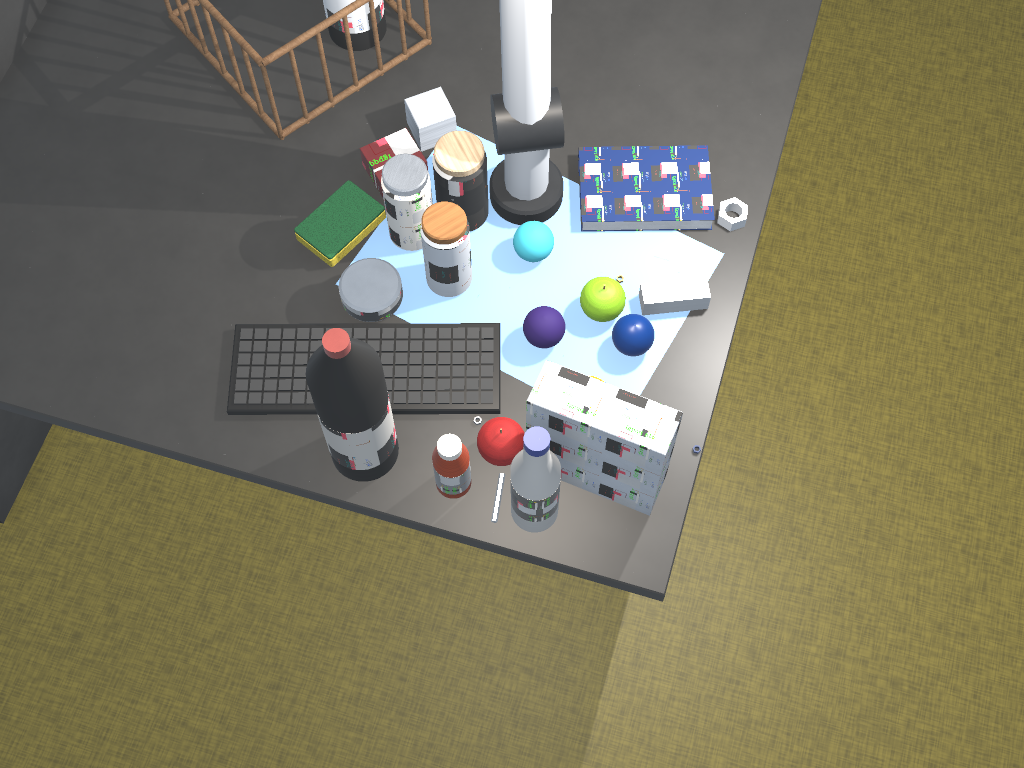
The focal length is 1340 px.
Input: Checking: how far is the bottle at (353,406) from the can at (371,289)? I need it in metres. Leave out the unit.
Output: 0.33
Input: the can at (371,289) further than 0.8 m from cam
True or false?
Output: True.
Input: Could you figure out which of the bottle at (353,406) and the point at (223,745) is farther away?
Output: point at (223,745)
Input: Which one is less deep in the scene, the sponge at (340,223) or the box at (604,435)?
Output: box
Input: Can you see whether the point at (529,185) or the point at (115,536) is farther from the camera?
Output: point at (115,536)
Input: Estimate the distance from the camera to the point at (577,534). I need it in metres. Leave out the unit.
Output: 1.69
